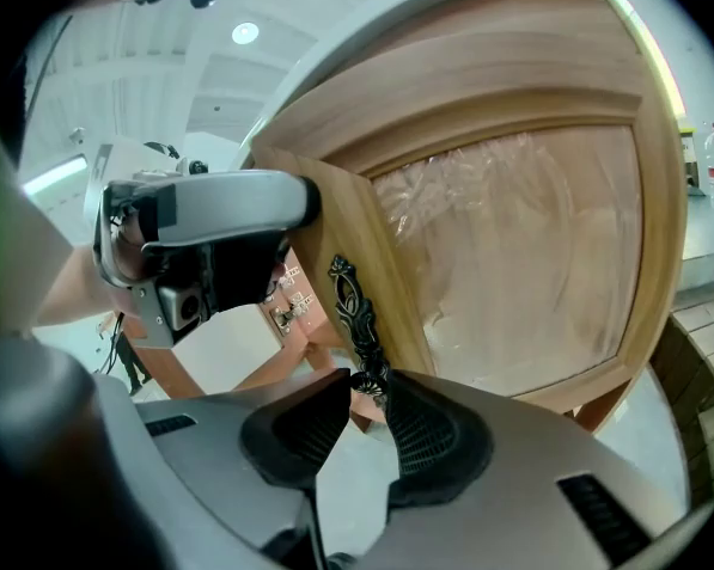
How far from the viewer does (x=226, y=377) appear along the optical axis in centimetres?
27.5

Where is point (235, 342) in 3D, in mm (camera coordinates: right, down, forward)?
(-227, 107, 297)

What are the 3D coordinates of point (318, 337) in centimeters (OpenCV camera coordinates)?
(-8.9, 12.2, 40.9)

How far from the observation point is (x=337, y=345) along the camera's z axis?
1.185 ft

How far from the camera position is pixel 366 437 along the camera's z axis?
53.1 cm

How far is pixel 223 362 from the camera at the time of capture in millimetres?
276

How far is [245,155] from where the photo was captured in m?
0.190

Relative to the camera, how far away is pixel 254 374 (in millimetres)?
316

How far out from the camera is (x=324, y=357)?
0.456m

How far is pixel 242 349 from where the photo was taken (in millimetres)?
306

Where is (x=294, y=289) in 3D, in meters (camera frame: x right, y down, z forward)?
(-0.146, 0.011, 0.416)

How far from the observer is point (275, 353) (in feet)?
1.161
